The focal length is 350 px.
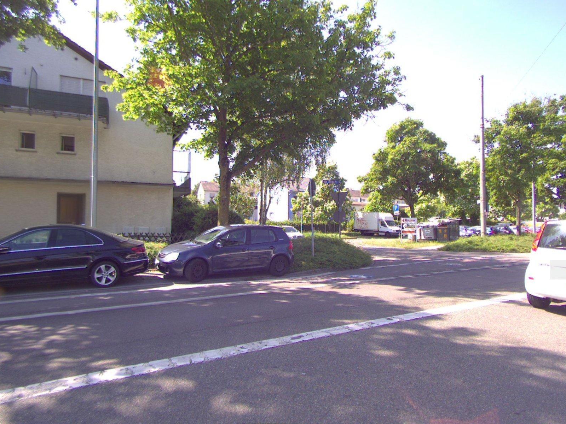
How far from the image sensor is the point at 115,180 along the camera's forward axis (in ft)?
53.1

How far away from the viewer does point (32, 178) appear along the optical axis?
49.5ft

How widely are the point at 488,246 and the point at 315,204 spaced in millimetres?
30001

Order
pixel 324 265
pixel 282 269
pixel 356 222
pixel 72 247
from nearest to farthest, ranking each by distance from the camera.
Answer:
pixel 72 247 < pixel 282 269 < pixel 324 265 < pixel 356 222

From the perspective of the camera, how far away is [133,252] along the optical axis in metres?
8.61

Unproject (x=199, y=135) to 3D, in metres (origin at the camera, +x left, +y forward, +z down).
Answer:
(3.81, 15.74, -3.36)

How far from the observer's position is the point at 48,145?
1599cm

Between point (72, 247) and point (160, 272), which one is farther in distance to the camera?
point (160, 272)

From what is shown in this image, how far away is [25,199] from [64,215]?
5.71 feet

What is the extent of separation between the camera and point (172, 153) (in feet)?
64.0

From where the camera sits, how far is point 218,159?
13.0 m

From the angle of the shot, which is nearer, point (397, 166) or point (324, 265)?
point (324, 265)

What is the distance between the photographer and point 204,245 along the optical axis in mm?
9326

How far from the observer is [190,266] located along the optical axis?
29.6 feet

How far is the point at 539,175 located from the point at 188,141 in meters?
27.0

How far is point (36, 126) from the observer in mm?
15782

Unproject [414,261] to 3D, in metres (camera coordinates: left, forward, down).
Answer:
(-5.03, 13.56, 1.83)

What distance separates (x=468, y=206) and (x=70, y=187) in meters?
60.7

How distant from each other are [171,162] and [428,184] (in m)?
22.2

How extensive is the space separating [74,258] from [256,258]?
15.2ft

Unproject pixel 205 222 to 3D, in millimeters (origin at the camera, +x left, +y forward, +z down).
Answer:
(3645, 16263, 486)

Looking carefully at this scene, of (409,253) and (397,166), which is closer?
(409,253)

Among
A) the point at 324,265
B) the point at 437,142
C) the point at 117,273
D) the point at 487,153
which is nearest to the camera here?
the point at 117,273
